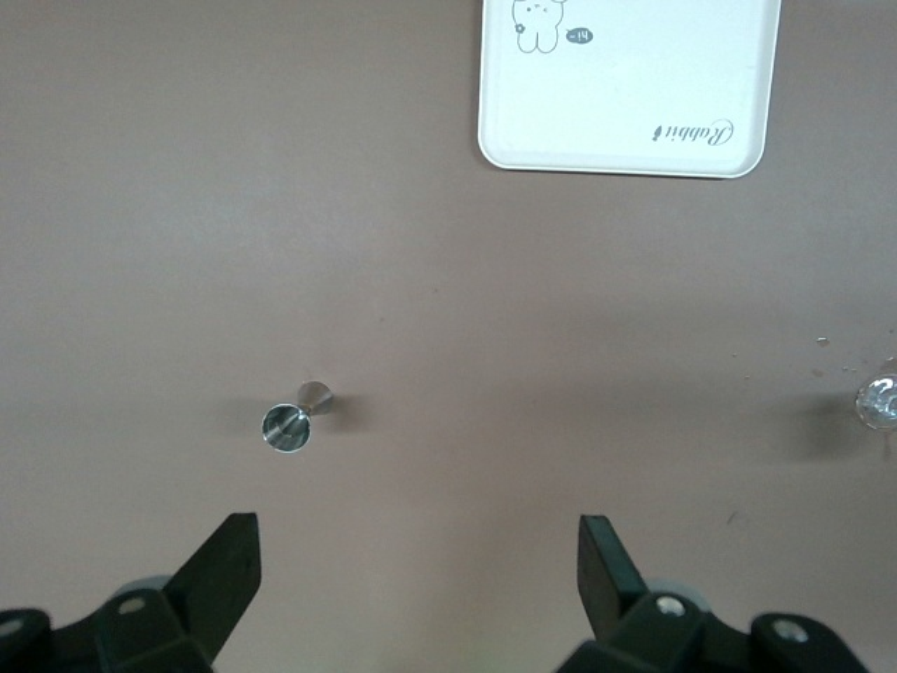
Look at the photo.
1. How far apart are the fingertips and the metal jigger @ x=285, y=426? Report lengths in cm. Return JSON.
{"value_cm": 39.3}
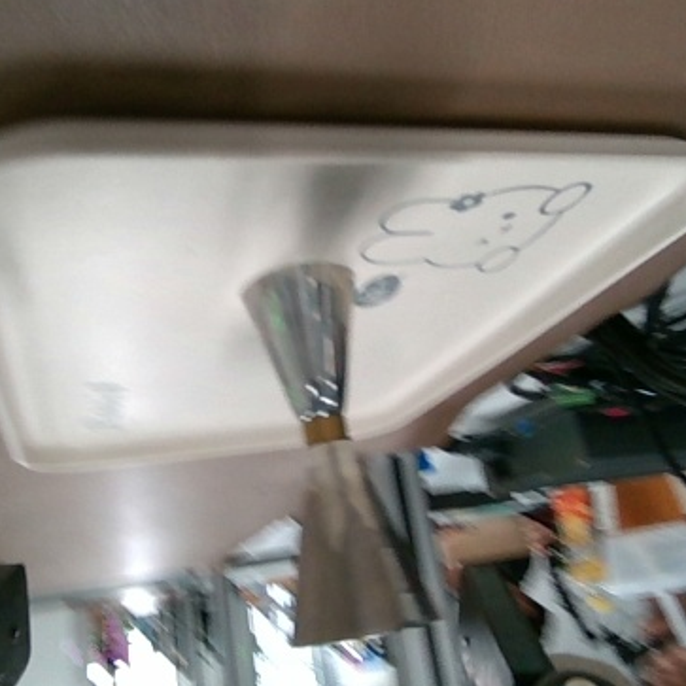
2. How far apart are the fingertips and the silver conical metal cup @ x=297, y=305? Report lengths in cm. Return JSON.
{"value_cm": 11.0}
